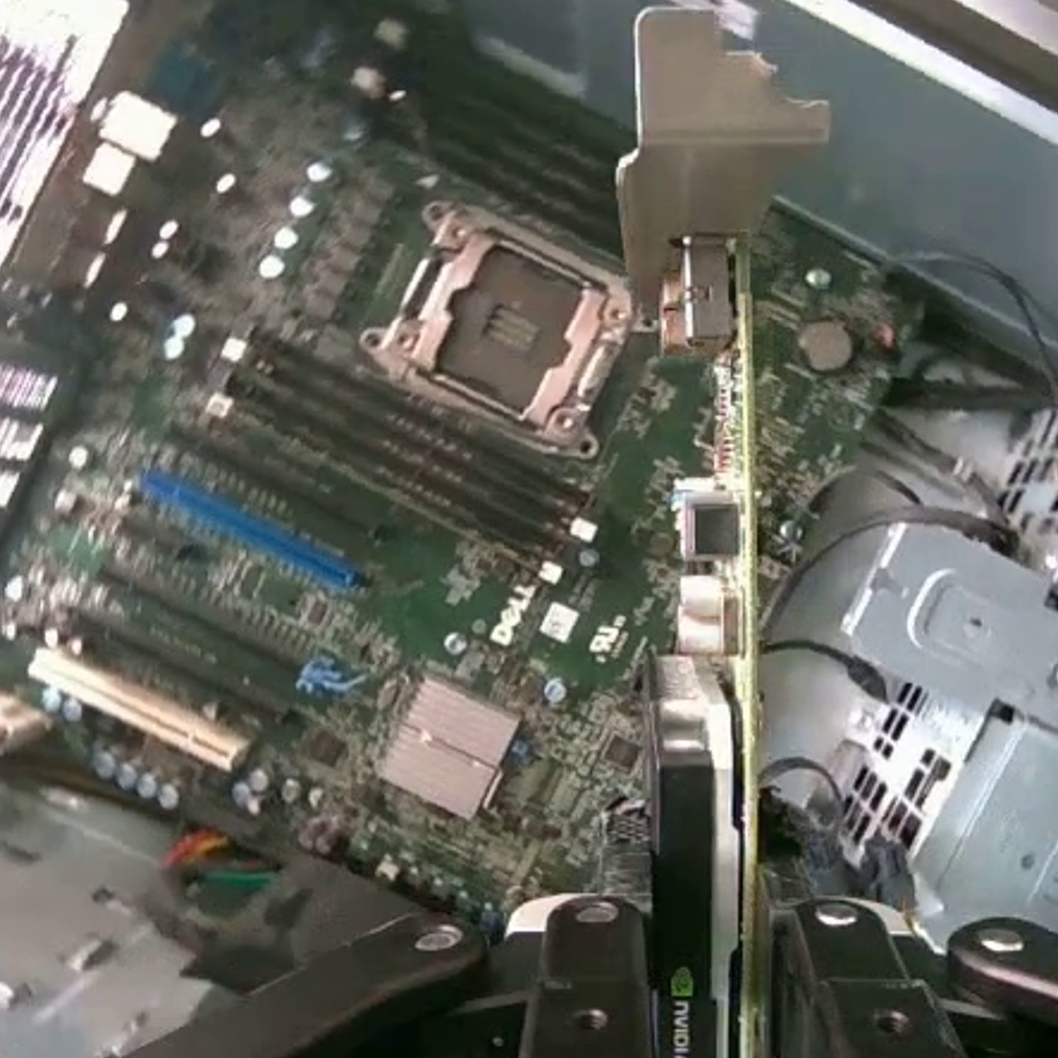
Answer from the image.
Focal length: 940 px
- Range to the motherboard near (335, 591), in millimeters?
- The motherboard near (335, 591) sits about 372 millimeters away.
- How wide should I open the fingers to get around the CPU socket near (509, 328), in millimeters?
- Somewhere near 84 millimeters.
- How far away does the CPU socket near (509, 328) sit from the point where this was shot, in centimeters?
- Around 37 centimeters.
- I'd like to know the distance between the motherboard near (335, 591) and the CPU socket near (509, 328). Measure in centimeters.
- Close to 12 centimeters.
